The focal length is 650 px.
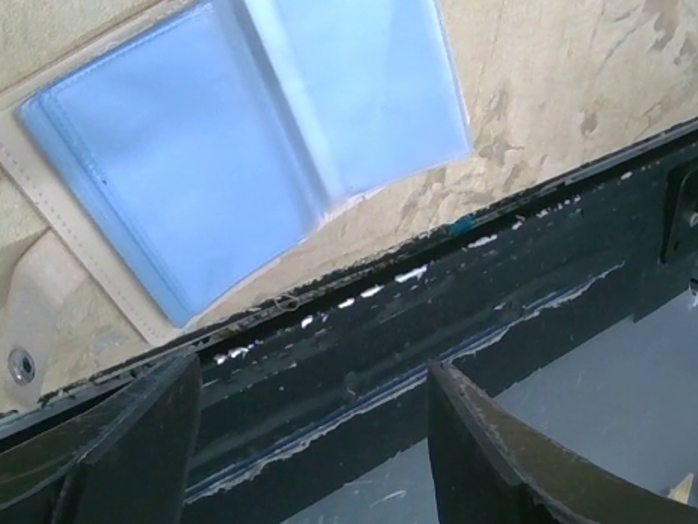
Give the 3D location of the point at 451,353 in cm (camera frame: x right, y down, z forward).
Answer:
(5.4, 4.8, 34.2)

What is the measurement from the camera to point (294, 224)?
248 millimetres

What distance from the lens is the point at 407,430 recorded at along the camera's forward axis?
347 mm

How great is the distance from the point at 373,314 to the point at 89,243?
0.442ft

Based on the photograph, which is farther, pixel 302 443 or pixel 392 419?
pixel 392 419

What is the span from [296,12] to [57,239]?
0.349 ft

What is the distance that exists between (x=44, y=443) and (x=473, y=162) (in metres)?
0.242

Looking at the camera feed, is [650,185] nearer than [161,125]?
No

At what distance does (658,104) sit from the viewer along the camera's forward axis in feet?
1.204

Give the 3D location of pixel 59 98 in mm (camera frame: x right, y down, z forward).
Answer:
(-82, -46, 182)

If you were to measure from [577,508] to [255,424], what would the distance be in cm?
23.1

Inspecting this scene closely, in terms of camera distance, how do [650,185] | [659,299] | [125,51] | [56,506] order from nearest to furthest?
[56,506] < [125,51] < [650,185] < [659,299]

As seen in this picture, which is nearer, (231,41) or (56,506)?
(56,506)

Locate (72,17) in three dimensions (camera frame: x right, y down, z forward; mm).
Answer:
(-77, -68, 179)

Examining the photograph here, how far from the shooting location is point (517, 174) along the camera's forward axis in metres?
0.321

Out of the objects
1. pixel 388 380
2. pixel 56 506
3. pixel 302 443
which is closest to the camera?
pixel 56 506

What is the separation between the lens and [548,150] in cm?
32.7

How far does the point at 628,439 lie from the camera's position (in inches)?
21.19

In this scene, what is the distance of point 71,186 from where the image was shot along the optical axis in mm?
194

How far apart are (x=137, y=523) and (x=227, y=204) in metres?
0.141

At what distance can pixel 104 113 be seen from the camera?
0.627 ft

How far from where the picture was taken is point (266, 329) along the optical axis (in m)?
0.269

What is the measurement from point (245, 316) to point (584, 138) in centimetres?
20.4
